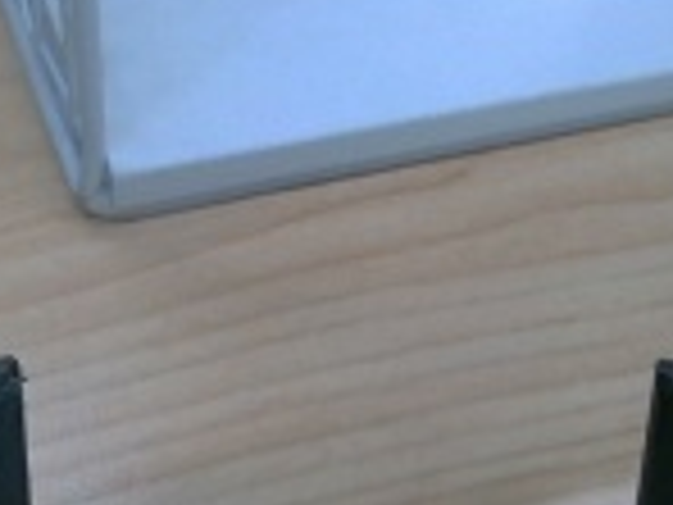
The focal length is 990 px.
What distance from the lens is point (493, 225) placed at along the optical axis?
0.22 meters

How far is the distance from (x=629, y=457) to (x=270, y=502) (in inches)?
2.62

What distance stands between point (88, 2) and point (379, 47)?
0.08 meters

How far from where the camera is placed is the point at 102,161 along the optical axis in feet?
0.62

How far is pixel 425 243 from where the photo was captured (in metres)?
0.21

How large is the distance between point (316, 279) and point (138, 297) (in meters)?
0.04

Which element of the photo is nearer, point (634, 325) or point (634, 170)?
point (634, 325)

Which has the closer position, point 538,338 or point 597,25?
point 538,338

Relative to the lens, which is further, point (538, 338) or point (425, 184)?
point (425, 184)

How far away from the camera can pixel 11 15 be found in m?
0.23

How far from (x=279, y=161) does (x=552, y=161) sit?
6.7 centimetres

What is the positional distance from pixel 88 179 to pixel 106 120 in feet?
0.05

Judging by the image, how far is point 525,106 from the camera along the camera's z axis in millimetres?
223

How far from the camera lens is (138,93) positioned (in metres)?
0.20

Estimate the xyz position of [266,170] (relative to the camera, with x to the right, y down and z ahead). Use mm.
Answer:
(-15, -16, 204)

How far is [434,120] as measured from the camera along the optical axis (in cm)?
21.4

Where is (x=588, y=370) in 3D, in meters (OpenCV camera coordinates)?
(0.048, 0.023, 0.193)

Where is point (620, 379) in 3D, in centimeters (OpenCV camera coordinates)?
(5.4, 2.5, 19.3)

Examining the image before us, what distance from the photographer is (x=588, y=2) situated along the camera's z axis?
24.9 centimetres

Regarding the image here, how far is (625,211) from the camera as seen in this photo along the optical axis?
0.23 meters

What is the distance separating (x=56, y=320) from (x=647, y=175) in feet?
0.45

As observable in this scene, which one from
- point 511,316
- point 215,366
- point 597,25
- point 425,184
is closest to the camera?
point 215,366

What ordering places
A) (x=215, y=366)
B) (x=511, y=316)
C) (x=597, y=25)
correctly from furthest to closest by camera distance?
(x=597, y=25), (x=511, y=316), (x=215, y=366)
